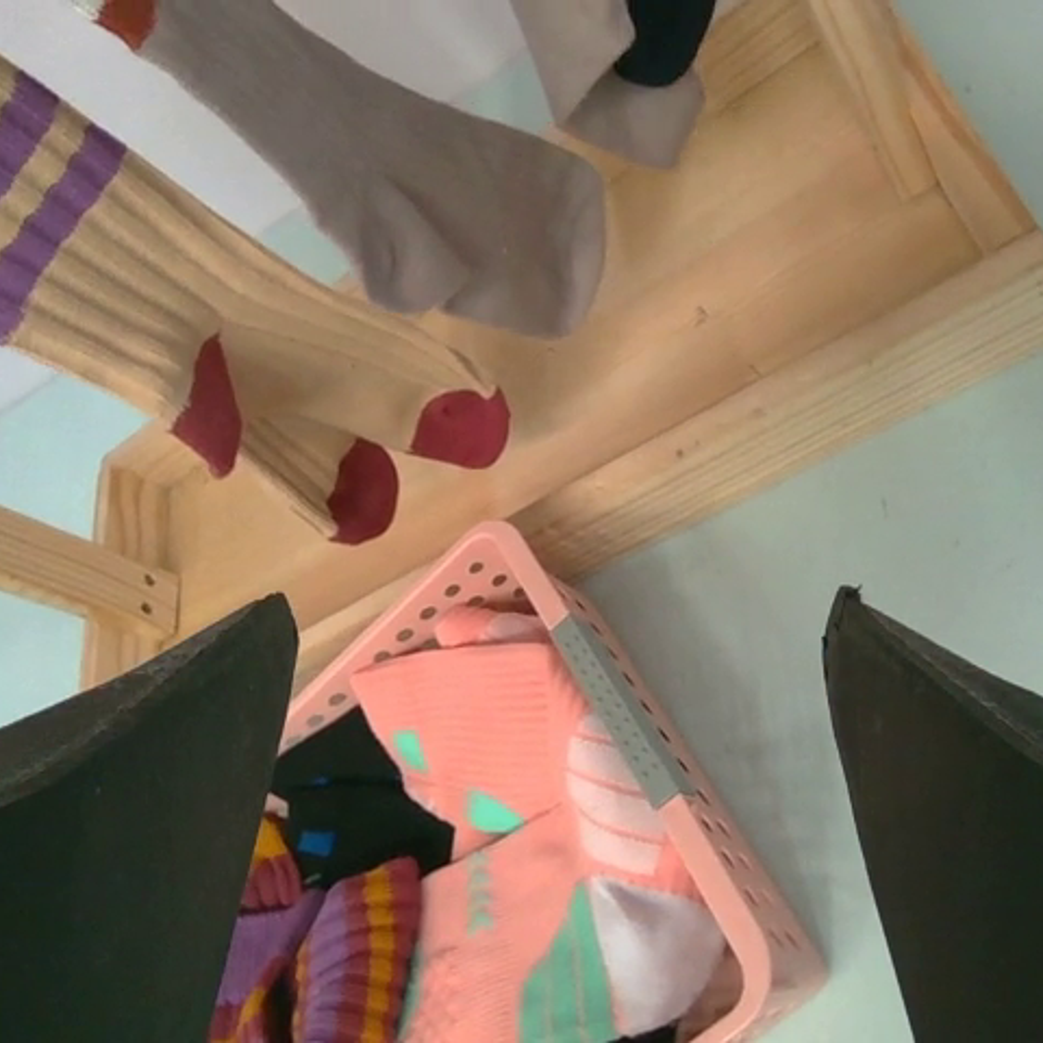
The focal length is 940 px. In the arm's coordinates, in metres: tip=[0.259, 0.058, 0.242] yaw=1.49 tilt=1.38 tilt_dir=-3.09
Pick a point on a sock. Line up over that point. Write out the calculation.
Sock: at (459, 207)
Spot straight below the gripper: (945, 810)
Error right in the image ≈ -0.106 m
Error up in the image ≈ 0.213 m
Image right, in the arm's axes = (cos(yaw), sin(yaw)) = (cos(1.49), sin(1.49)) = (0.081, 0.997)
Image up, in the arm's axes = (-sin(yaw), cos(yaw)) = (-0.997, 0.081)
Move = error right * image right + error up * image up = -0.106 * (0.081, 0.997) + 0.213 * (-0.997, 0.081) = (-0.221, -0.088) m
Goal = tip + move = (0.259, 0.058) + (-0.221, -0.088) = (0.038, -0.030) m
Distance to move = sqrt((-0.221)^2 + (-0.088)^2) = 0.238 m
Lined up before the move (within 0.02 m)? 0.238 >= 0.02, so no
